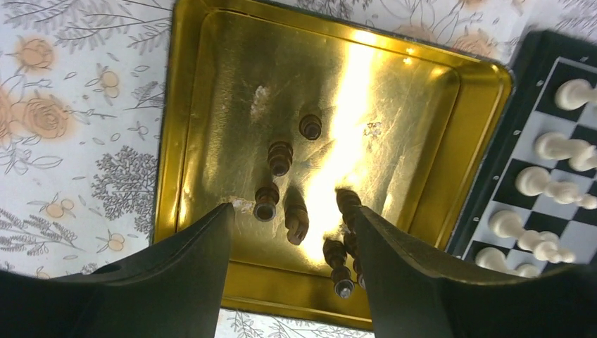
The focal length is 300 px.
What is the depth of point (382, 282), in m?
0.101
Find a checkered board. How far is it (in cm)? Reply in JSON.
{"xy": [556, 59], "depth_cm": 18.1}
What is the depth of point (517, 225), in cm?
19.7
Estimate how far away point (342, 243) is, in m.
0.226
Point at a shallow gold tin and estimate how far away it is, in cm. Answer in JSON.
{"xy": [272, 63], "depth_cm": 18.8}
